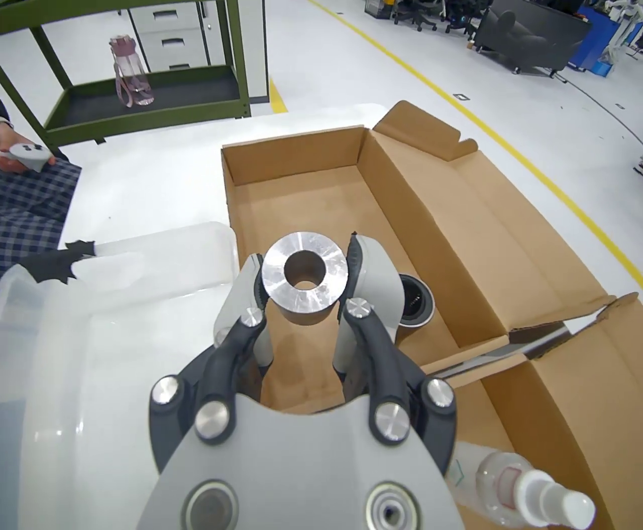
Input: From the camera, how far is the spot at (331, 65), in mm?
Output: 2158 mm
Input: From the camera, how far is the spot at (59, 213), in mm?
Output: 481 mm
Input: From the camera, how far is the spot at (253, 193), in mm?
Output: 363 mm
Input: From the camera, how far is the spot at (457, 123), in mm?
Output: 1742 mm
